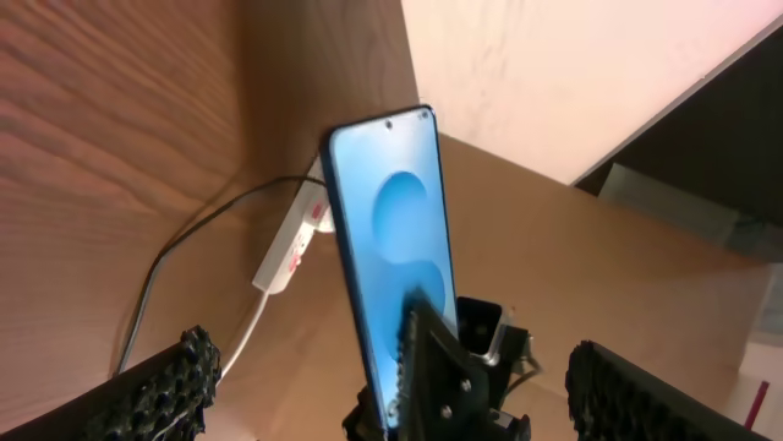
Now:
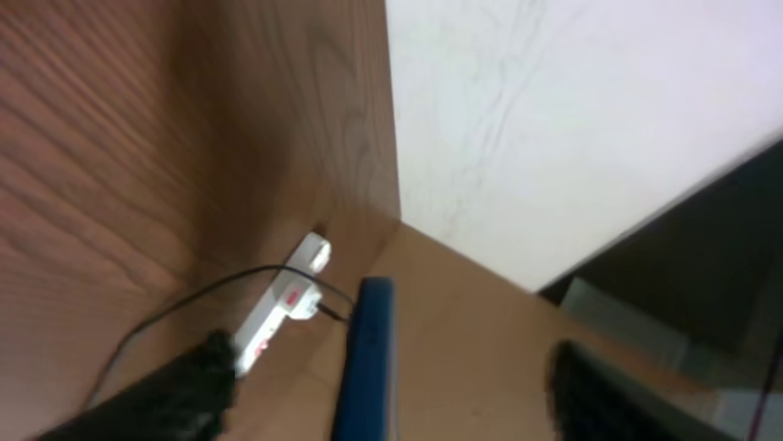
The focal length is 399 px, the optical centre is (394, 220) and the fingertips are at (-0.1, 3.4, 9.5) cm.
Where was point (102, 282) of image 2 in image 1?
[108, 206]
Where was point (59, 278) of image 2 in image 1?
[60, 205]
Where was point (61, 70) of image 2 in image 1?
out of view
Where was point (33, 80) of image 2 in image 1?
out of view
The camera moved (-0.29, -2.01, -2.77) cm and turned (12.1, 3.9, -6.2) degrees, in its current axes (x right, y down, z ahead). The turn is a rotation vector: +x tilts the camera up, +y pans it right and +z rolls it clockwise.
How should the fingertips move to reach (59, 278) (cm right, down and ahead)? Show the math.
In image 1: (60, 205)
Lens distortion: small
Corrected for the turn = (60, 205) rotated by (-12.1, -3.9, 6.2) degrees = (8, 251)
Disparity in x = 8 − 59 = -51 px
Pixels from centre = 8 − 394 = -386 px
Depth = (focal length × move right − pixels from centre × move ahead) ÷ disparity = (399 × (-0.29) − (-386) × (-2.77)) ÷ (-51) = (-115.71 − 1069.22) ÷ (-51) = -1184.93 ÷ (-51) = 23.2 cm
Right of the camera ≈ -19.8 cm
Down from the camera ≈ 3.4 cm
Offset = (right, down, depth) − fingertips = (-19.8, 3.4, 23.2) − (-0.1, 3.4, 9.5) = (-19.7, 0.0, 13.7) cm
Between the fingers? no
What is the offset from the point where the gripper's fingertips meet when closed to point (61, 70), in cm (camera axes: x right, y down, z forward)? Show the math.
In image 1: out of view, so can't triangulate
Estimated depth ≈ 18.5 cm
Right of the camera ≈ -15.7 cm
Down from the camera ≈ -7.1 cm
Offset = (right, down, depth) − fingertips = (-15.7, -7.1, 18.5) − (-0.1, 3.4, 9.5) = (-15.6, -10.5, 9.0) cm
Between the fingers? no
